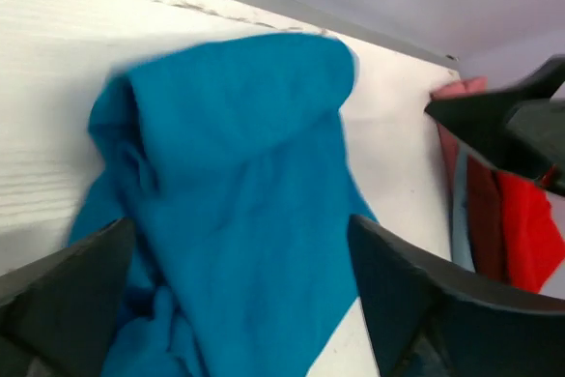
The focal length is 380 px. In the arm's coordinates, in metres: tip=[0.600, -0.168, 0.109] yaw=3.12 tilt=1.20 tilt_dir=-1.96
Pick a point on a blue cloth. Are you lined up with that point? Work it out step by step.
Blue cloth: pixel (218, 137)
Where the gripper would land, going straight down: (151, 224)
Offset right in the picture ≈ 0.023 m
Offset up in the picture ≈ 0.047 m
Picture right, in the arm's axes = (cos(yaw), sin(yaw)) = (cos(3.12), sin(3.12)) = (-1.000, 0.022)
Picture up, in the arm's axes = (-sin(yaw), cos(yaw)) = (-0.022, -1.000)
Move = offset right * picture right + offset up * picture up = 0.023 * (-1.000, 0.022) + 0.047 * (-0.022, -1.000) = (-0.024, -0.046) m
Goal = tip + move = (0.600, -0.168) + (-0.024, -0.046) = (0.576, -0.214) m
Distance to move = sqrt((-0.024)^2 + (-0.046)^2) = 0.052 m
Lined up (within 0.02 m)? 0.052 >= 0.02, so no
